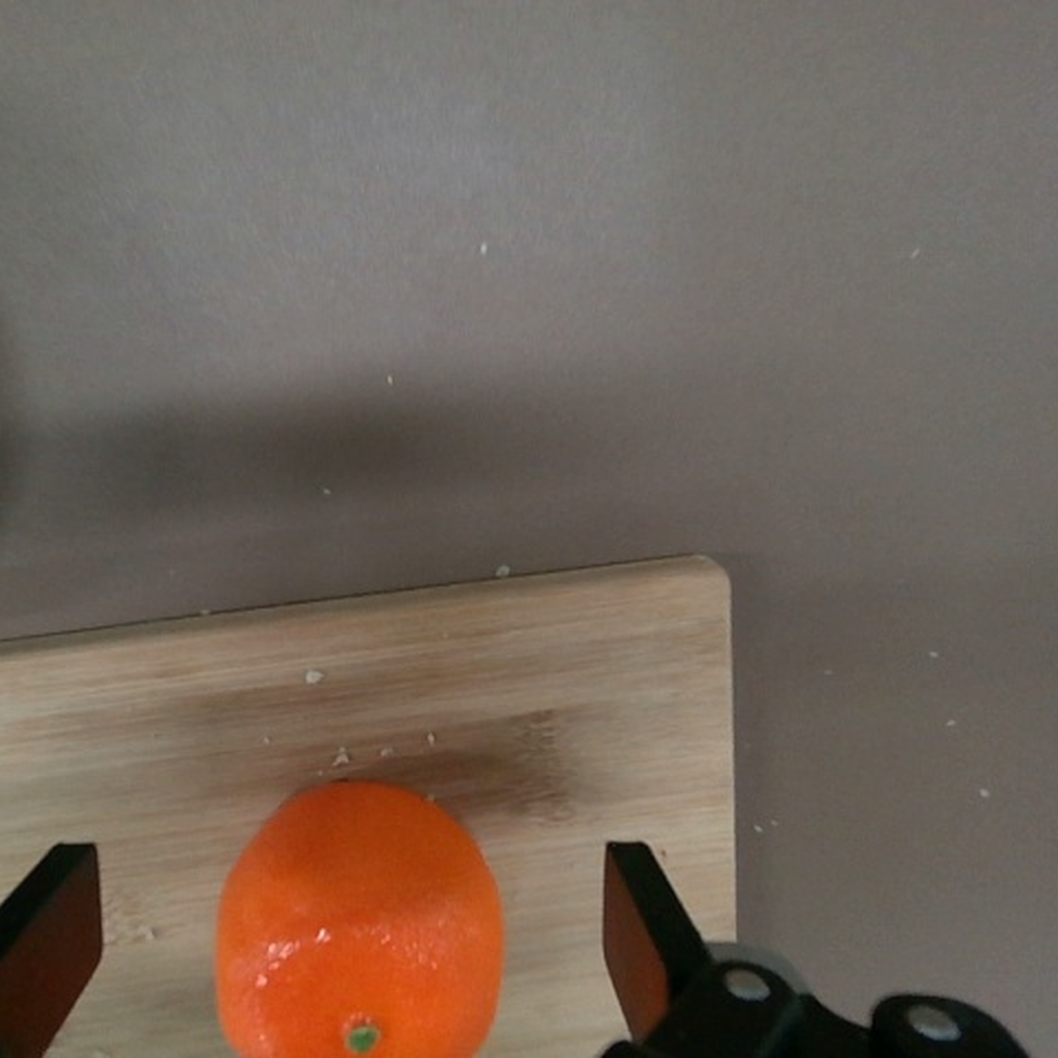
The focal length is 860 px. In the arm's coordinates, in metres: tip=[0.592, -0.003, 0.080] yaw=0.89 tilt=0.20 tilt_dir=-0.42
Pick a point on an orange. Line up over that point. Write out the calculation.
Orange: pixel (358, 918)
Spot straight below the gripper: (356, 698)
Error right in the picture: about -0.001 m
Error up in the picture: about -0.028 m
Picture right, in the arm's axes = (cos(yaw), sin(yaw)) = (cos(0.89), sin(0.89)) = (0.629, 0.777)
Picture up, in the arm's axes = (-sin(yaw), cos(yaw)) = (-0.777, 0.629)
Move = error right * picture right + error up * picture up = -0.001 * (0.629, 0.777) + (-0.028) * (-0.777, 0.629) = (0.021, -0.018) m
Goal = tip + move = (0.592, -0.003) + (0.021, -0.018) = (0.613, -0.021) m
Length of the move = sqrt(0.021^2 + (-0.018)^2) = 0.028 m
Lined up to begin with (within 0.02 m)? 0.028 >= 0.02, so no
